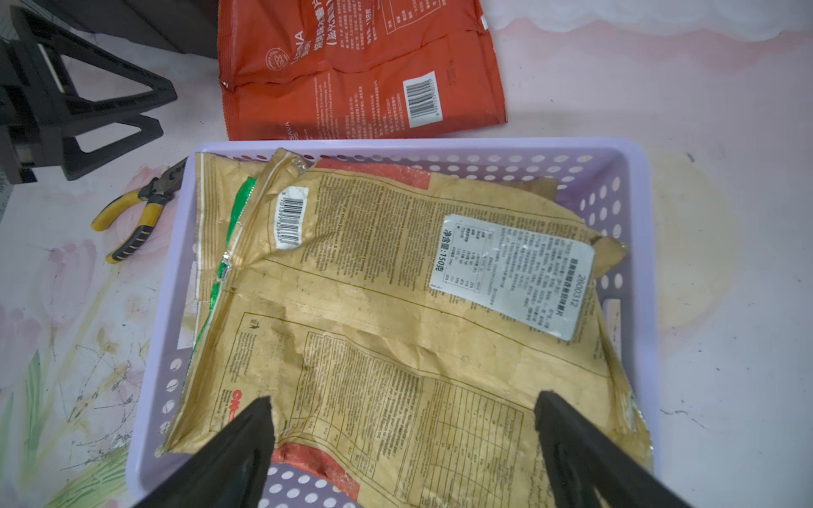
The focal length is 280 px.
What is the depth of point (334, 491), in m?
0.218
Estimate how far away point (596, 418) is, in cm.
15.1
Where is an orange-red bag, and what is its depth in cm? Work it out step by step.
Location: (331, 69)
Endpoints: (220, 69), (497, 67)
Size in pixels = sqrt((497 - 220)**2 + (69 - 67)**2) = 277 px
Real size ~ 28.5 cm
Depth = focal length * real size / size in pixels = 280 * 28.5 / 277 = 28.8 cm
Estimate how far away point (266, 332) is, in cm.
19.9
